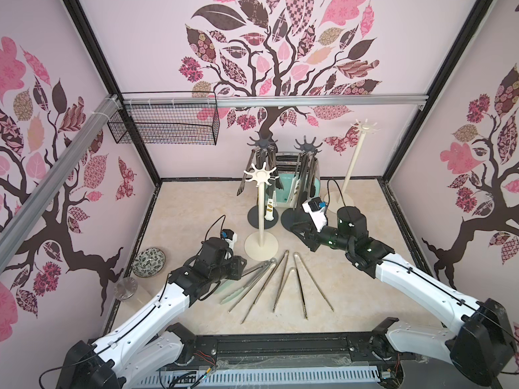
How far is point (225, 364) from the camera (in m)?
0.730
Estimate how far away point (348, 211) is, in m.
0.619
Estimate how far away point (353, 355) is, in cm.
74.8
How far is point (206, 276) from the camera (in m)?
0.604
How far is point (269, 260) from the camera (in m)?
0.947
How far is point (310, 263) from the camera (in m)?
0.947
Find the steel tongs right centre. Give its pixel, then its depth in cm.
(295, 255), 96.5 cm
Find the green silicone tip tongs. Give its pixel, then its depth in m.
(229, 291), 0.875 m
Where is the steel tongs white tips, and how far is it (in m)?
(293, 196), 0.865 m
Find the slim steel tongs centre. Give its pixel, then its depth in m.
(281, 276), 0.894 m
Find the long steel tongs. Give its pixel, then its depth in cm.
(273, 264), 93.8 cm
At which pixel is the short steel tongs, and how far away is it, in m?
(293, 269), 0.923 m
